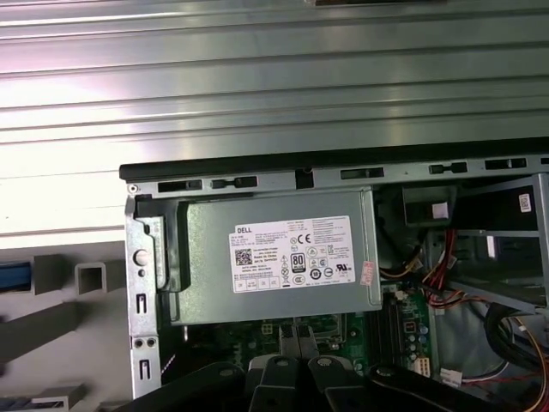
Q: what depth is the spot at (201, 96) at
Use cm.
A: roughly 38.1 cm
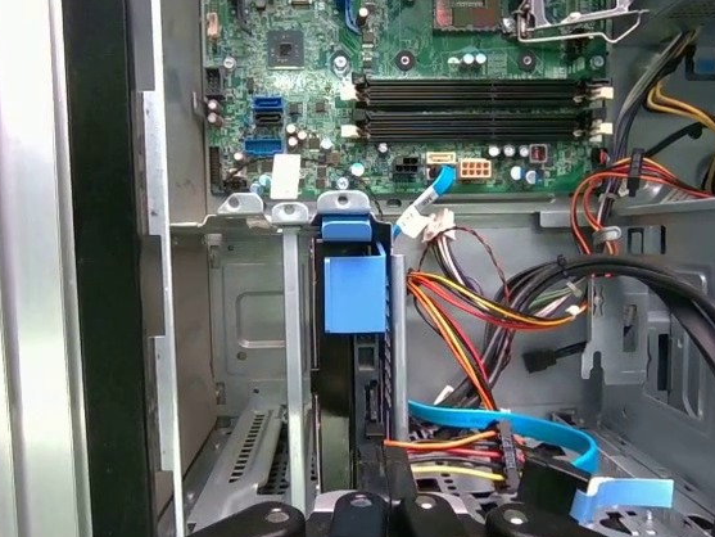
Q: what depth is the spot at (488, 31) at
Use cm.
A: roughly 30.9 cm
